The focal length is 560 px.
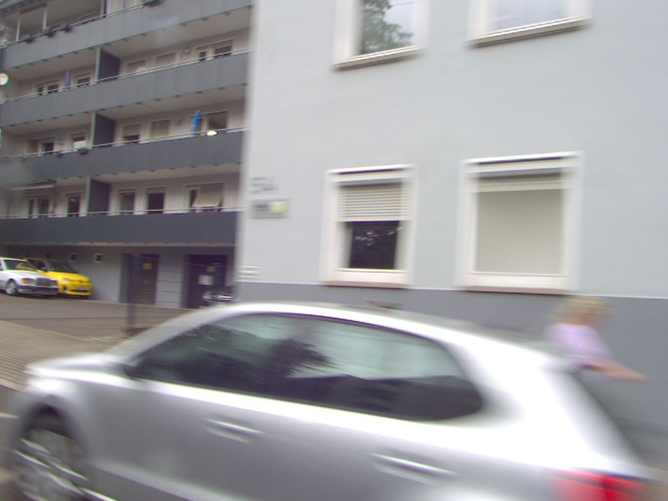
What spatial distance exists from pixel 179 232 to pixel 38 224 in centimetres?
845

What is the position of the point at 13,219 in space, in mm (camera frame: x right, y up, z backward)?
(-16354, 1541, -27420)

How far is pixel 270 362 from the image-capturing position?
416 cm

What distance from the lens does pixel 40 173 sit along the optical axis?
24.6m

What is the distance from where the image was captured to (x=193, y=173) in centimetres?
2194

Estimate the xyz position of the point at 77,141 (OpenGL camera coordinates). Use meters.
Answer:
(-12.45, 5.10, -26.52)

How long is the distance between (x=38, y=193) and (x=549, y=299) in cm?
2668

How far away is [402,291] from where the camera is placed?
23.3 feet

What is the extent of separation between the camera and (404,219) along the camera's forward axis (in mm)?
7392

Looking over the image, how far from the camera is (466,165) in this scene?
698 cm

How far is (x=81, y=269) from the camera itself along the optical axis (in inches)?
978

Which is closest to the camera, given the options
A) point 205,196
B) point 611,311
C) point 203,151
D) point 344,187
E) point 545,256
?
point 611,311

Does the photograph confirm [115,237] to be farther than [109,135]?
No

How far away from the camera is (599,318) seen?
4.92 m

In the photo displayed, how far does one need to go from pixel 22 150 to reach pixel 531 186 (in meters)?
27.9

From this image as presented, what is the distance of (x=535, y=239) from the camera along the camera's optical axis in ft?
37.2

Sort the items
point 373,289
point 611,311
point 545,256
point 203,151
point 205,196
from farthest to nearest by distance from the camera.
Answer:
point 205,196
point 203,151
point 545,256
point 373,289
point 611,311

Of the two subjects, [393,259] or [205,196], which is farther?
[205,196]

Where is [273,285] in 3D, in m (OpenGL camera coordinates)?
(-0.87, -0.48, -7.96)

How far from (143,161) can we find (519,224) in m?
15.5

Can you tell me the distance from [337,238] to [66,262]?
70.9ft

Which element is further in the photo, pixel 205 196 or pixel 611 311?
pixel 205 196

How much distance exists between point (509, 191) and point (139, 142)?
1847cm
